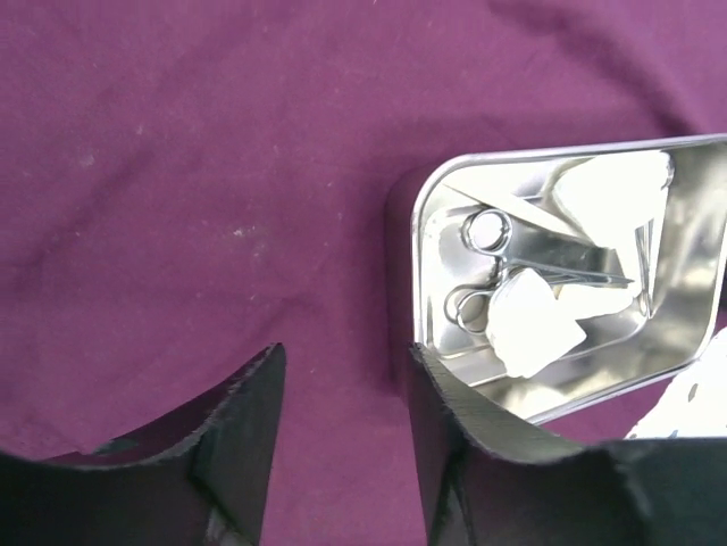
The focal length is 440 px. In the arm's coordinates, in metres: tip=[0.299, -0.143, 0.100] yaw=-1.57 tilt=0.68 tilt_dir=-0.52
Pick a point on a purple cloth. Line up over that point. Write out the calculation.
Purple cloth: at (206, 154)
Where the gripper would land: (290, 285)
Gap right in the image ≈ -0.035 m
Gap up in the image ≈ 0.063 m
Image right, in the arm's axes = (cos(yaw), sin(yaw)) = (cos(-1.57), sin(-1.57)) = (0.001, -1.000)
Image up, in the arm's axes = (-sin(yaw), cos(yaw)) = (1.000, 0.001)
Move = gap right × image right + gap up × image up = -0.035 × (0.001, -1.000) + 0.063 × (1.000, 0.001) = (0.063, 0.035) m
Target = tip + move = (0.299, -0.143) + (0.063, 0.035) = (0.362, -0.108) m
Distance to move = √(0.063² + 0.035²) = 0.072 m
Already lined up (within 0.02 m)? 0.072 ≥ 0.02, so no
